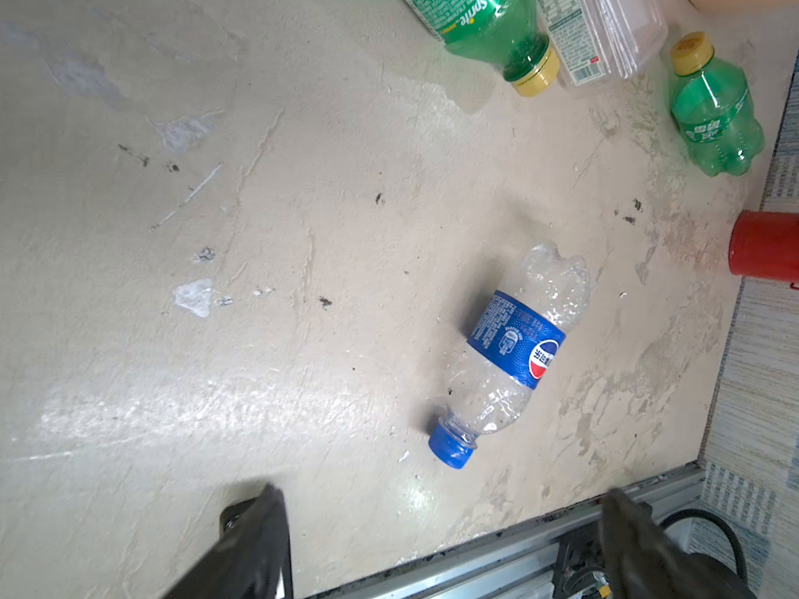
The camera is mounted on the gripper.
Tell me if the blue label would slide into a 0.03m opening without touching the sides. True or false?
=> False
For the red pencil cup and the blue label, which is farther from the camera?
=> The red pencil cup
